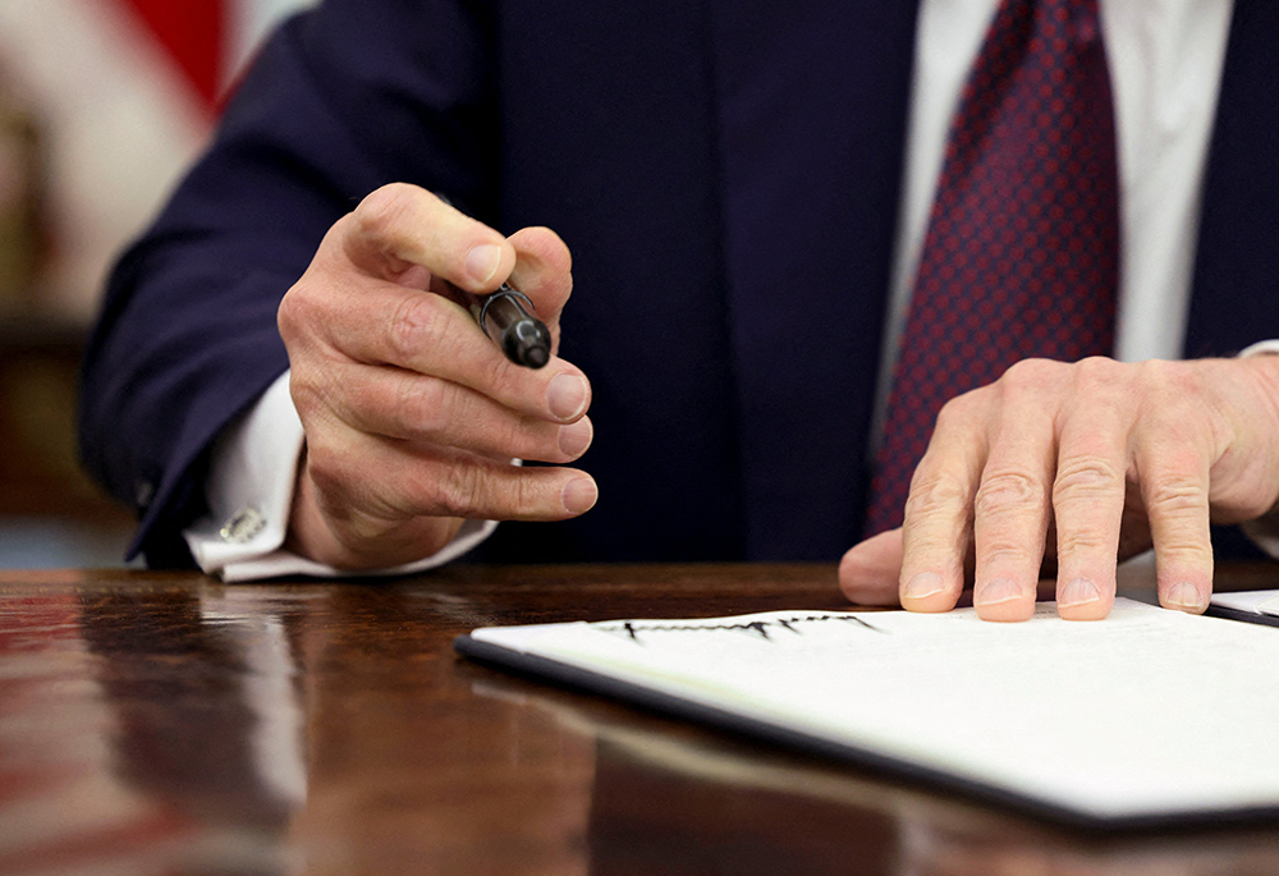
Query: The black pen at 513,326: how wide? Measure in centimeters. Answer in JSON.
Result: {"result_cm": 1.5}
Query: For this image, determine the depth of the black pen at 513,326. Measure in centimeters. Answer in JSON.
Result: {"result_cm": 55.4}
